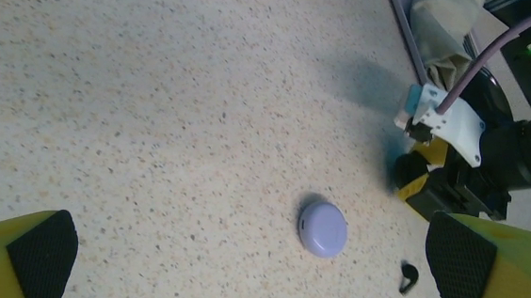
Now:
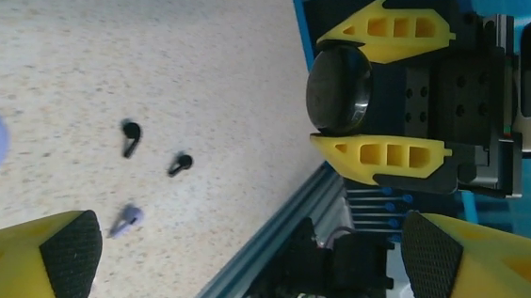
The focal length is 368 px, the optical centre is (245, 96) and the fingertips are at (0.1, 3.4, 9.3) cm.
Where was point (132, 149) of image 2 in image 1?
[408, 288]
